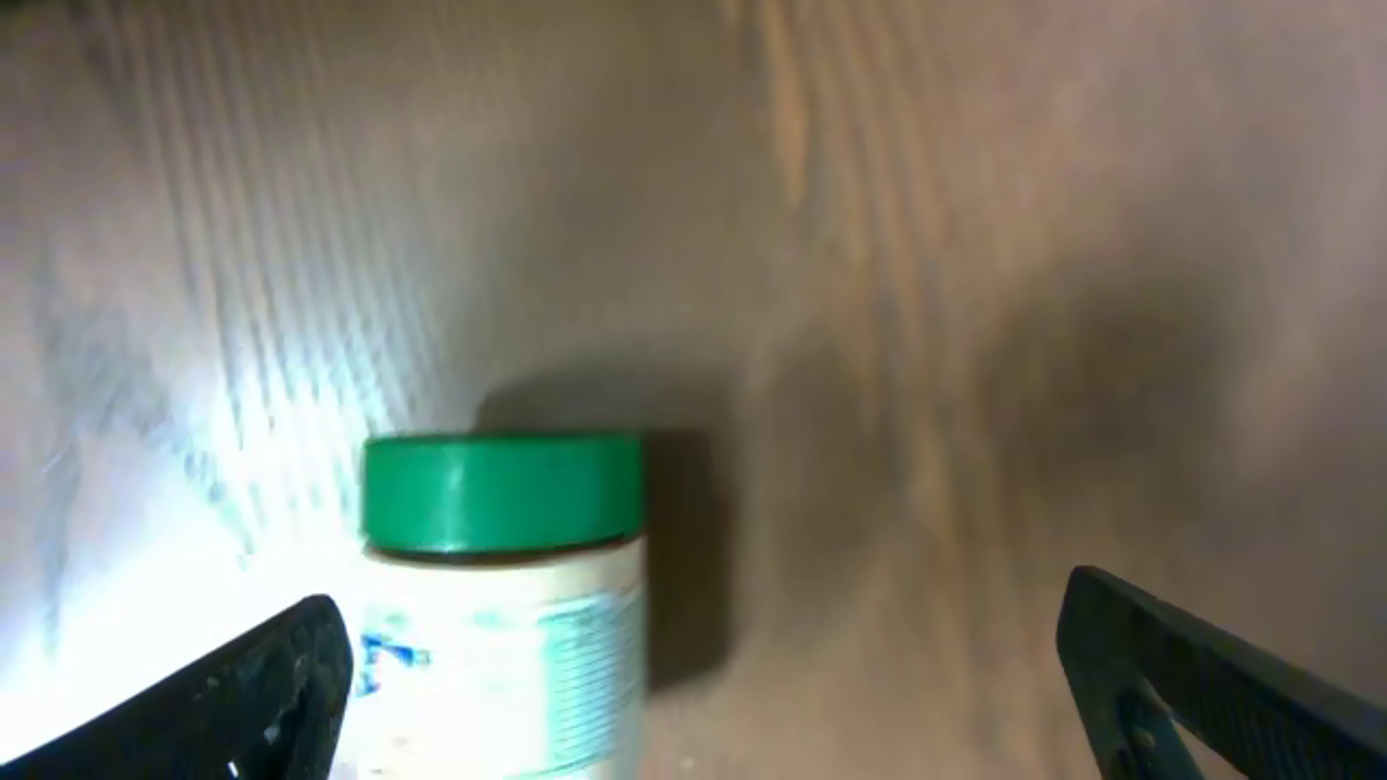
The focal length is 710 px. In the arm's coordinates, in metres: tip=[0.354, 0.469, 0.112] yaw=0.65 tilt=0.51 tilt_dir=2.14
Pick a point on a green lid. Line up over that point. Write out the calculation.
Green lid: at (469, 495)
Spot straight below the gripper: (670, 535)
Error right in the image ≈ -0.042 m
Error up in the image ≈ 0.016 m
Image right, in the arm's axes = (cos(yaw), sin(yaw)) = (cos(0.65), sin(0.65)) = (0.796, 0.605)
Image up, in the arm's axes = (-sin(yaw), cos(yaw)) = (-0.605, 0.796)
Move = error right × image right + error up × image up = -0.042 × (0.796, 0.605) + 0.016 × (-0.605, 0.796) = (-0.043, -0.013) m
Target = tip + move = (0.354, 0.469) + (-0.043, -0.013) = (0.311, 0.456) m
Length of the move = √((-0.043)² + (-0.013)²) = 0.045 m
Lined up before moving (within 0.02 m)? 0.045 ≥ 0.02, so no
